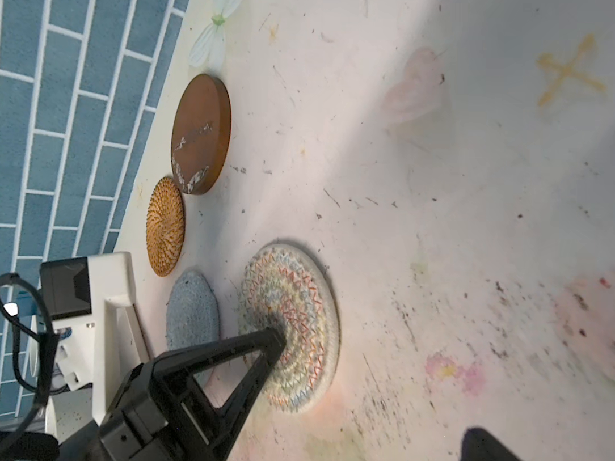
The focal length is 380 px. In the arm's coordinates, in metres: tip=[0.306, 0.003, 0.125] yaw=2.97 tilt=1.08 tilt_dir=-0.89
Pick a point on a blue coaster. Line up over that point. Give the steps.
Blue coaster: at (192, 314)
Going straight down, the gripper lands at: (493, 386)
Error right in the picture ≈ -0.273 m
Error up in the picture ≈ 0.018 m
Picture right, in the arm's axes = (cos(yaw), sin(yaw)) = (cos(2.97), sin(2.97)) = (-0.985, 0.171)
Picture up, in the arm's axes = (-sin(yaw), cos(yaw)) = (-0.171, -0.985)
Move = error right · picture right + error up · picture up = -0.273 · (-0.985, 0.171) + 0.018 · (-0.171, -0.985) = (0.266, -0.064) m
Goal = tip + move = (0.306, 0.003) + (0.266, -0.064) = (0.572, -0.061) m
Length of the move = √(0.266² + (-0.064)²) = 0.274 m
Lined up before moving (within 0.02 m)? 0.274 ≥ 0.02, so no
